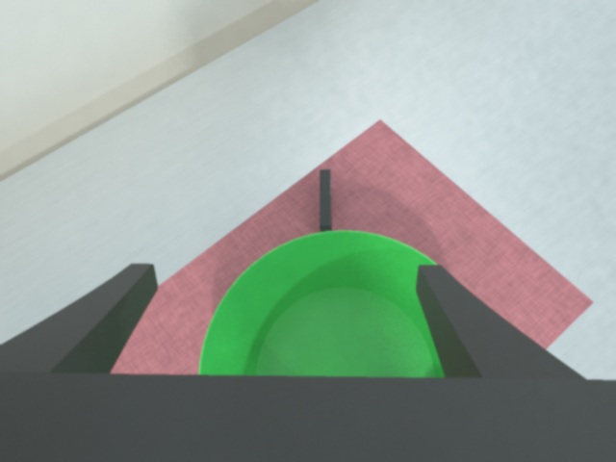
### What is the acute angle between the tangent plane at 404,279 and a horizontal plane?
About 75°

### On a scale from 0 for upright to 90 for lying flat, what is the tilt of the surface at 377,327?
About 90°

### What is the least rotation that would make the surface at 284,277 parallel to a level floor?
About 75°

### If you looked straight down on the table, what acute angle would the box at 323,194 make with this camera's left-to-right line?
About 90°

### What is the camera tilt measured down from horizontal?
About 66°

